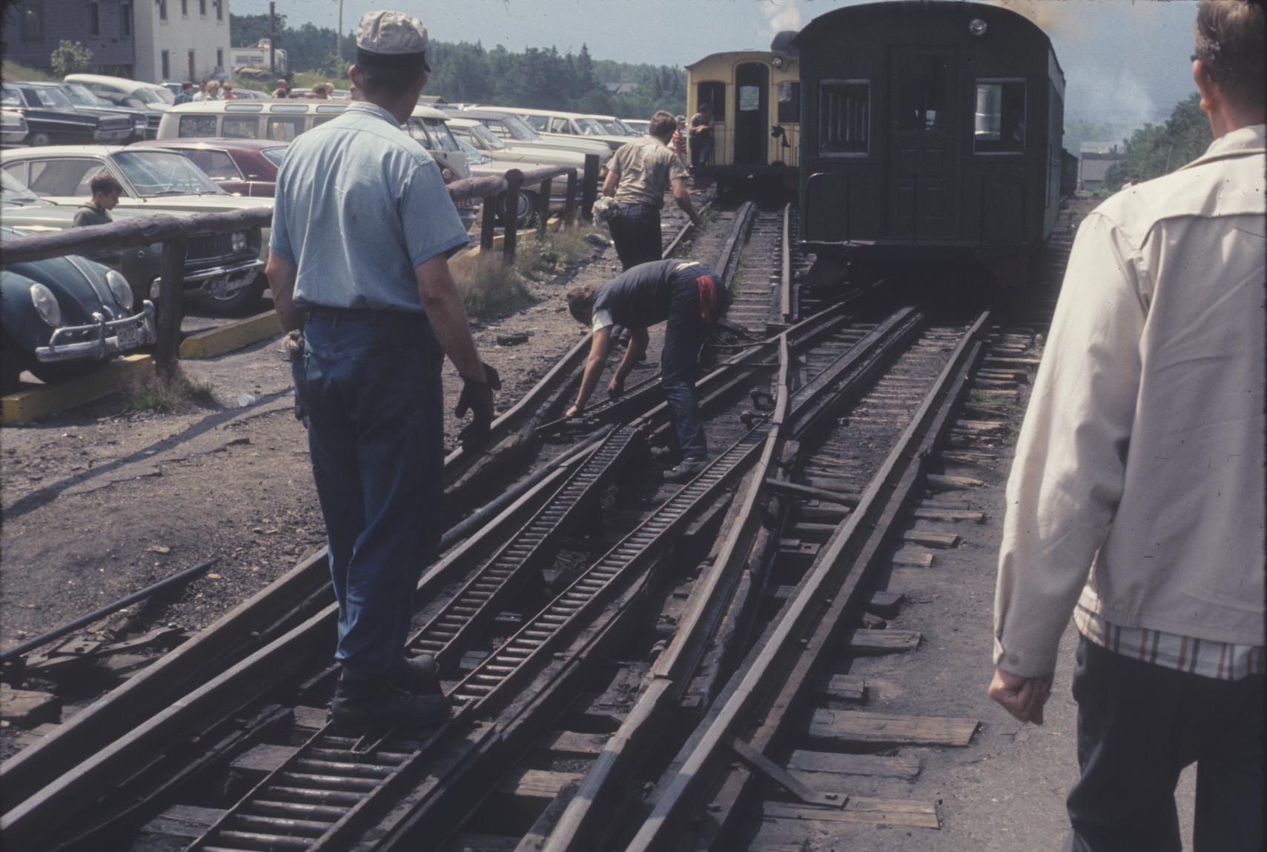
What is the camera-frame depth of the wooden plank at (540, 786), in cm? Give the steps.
Edges: (506, 781), (577, 787)
Actual size parallel to the image plane ≈ 21.4 cm
Size in the image = sqrt((577 - 506)^2 + (787 - 781)^2) = 71 px
Focal length ≈ 1340 px
Distance from the camera = focal length * actual size / size in the image = 1340 * 21.4 / 71 = 403.9 cm
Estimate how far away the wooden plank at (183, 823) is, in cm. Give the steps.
Edges: (141, 830), (225, 810)
Actual size parallel to the image plane ≈ 24.6 cm
Size in the image = sqrt((225 - 141)^2 + (830 - 810)^2) = 86 px
Distance from the camera = focal length * actual size / size in the image = 1340 * 24.6 / 86 = 383.3 cm
